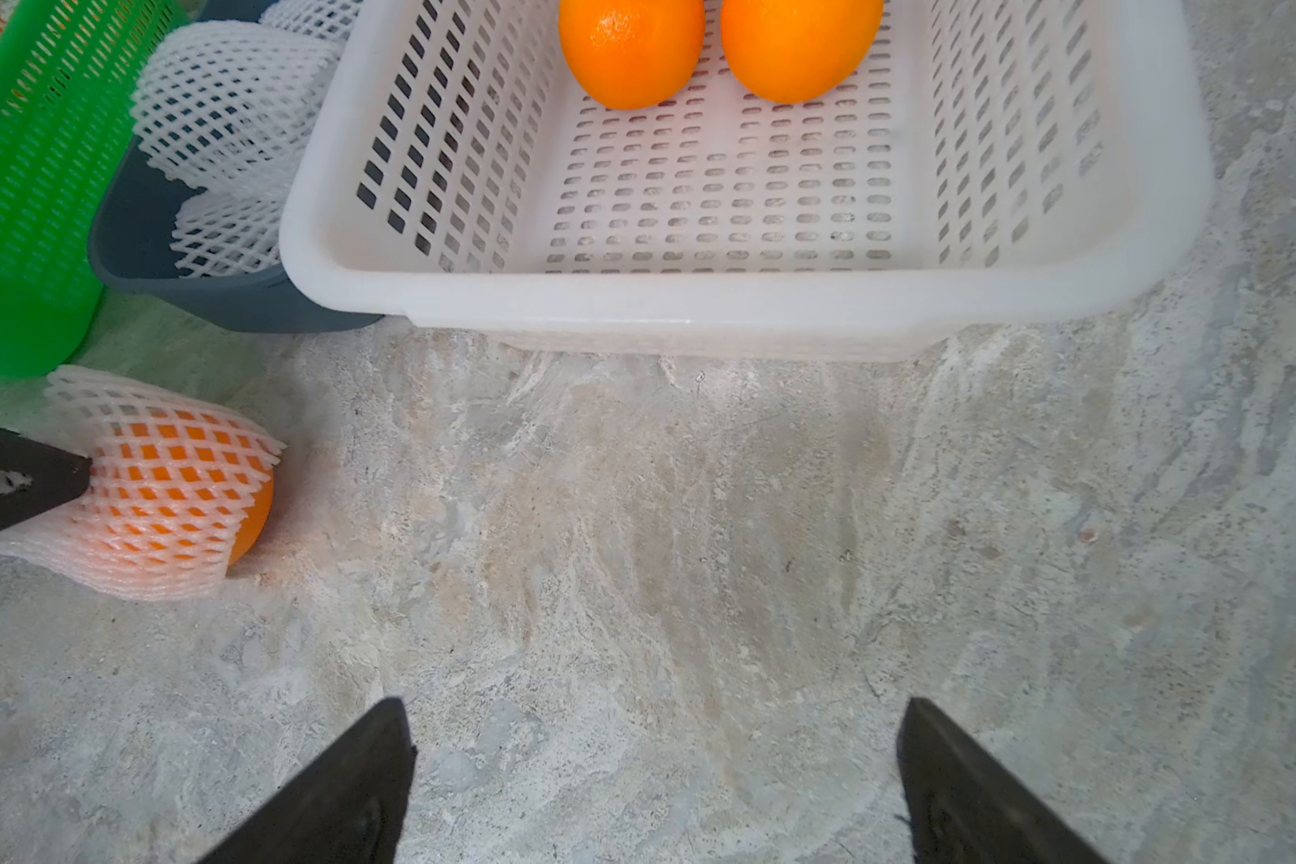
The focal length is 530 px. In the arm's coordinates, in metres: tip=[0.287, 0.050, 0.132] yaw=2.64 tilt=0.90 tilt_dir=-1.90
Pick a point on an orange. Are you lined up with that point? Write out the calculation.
Orange: at (804, 4)
Where the gripper would land if lowered straight down: (717, 694)
Error right in the picture ≈ 0.059 m
Error up in the picture ≈ 0.261 m
Picture right, in the arm's axes = (cos(yaw), sin(yaw)) = (cos(2.64), sin(2.64)) = (-0.877, 0.481)
Picture up, in the arm's axes = (-sin(yaw), cos(yaw)) = (-0.481, -0.877)
Move = error right × picture right + error up × picture up = 0.059 × (-0.877, 0.481) + 0.261 × (-0.481, -0.877) = (-0.177, -0.201) m
New position = tip + move = (0.287, 0.050) + (-0.177, -0.201) = (0.110, -0.151) m
Length of the move = √((-0.177)² + (-0.201)²) = 0.268 m
Lined up (within 0.02 m)? 0.268 ≥ 0.02, so no
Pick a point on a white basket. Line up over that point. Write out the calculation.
White basket: at (993, 181)
Where the gripper would land if lowered straight down: (717, 694)
Error right in the picture ≈ 0.114 m
Error up in the picture ≈ 0.160 m
Picture right, in the arm's axes = (cos(yaw), sin(yaw)) = (cos(2.64), sin(2.64)) = (-0.877, 0.481)
Picture up, in the arm's axes = (-sin(yaw), cos(yaw)) = (-0.481, -0.877)
Move = error right × picture right + error up × picture up = 0.114 × (-0.877, 0.481) + 0.160 × (-0.481, -0.877) = (-0.177, -0.085) m
New position = tip + move = (0.287, 0.050) + (-0.177, -0.085) = (0.110, -0.035) m
Length of the move = √((-0.177)² + (-0.085)²) = 0.196 m
Already lined up (within 0.02 m)? 0.196 ≥ 0.02, so no
